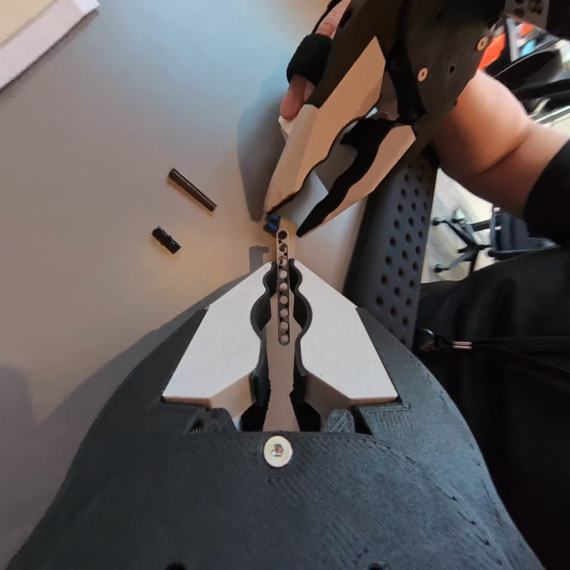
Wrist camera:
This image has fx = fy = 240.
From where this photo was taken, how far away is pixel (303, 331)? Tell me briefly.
About 3.5 in.

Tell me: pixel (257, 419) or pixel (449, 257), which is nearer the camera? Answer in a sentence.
Pixel (257, 419) is in front.

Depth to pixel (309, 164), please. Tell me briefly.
5.7 in, roughly.

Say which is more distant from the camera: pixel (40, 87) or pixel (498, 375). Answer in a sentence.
Pixel (498, 375) is deeper.

